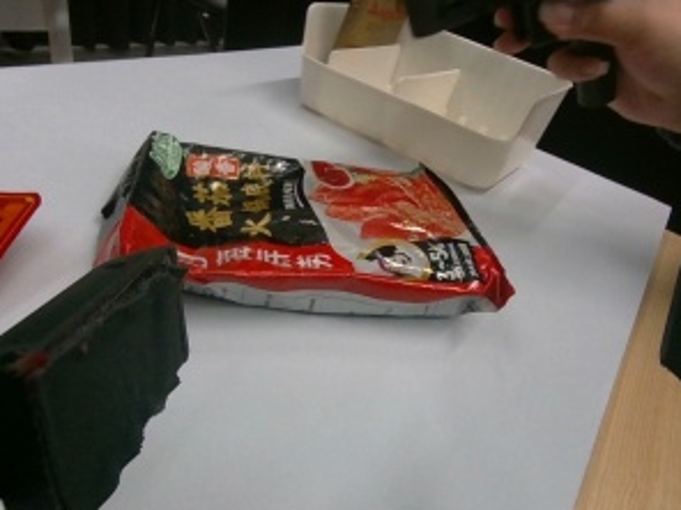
<question>Is the spot at pixel x=314, y=166 set back farther from the camera than the spot at pixel x=659, y=456? Return a boolean.</question>
<answer>true</answer>
<question>I want to know how far the spot at pixel x=433, y=203 is from the camera. (Unit: mm)</question>
<answer>309</answer>
<question>what depth is the spot at pixel x=468, y=150 at
(Unit: mm)</question>
<answer>404</answer>
<question>Estimate depth: the spot at pixel x=295, y=478. (Unit: mm)</question>
<answer>187</answer>
<question>Which one is farther, camera-wise: the spot at pixel x=583, y=235 or the spot at pixel x=412, y=405?</question>
<answer>spot at pixel x=583, y=235</answer>
